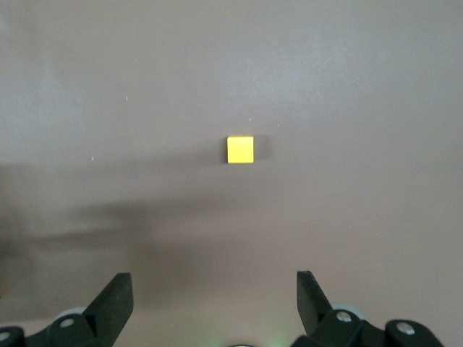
the block measured width (cm) = 5.5
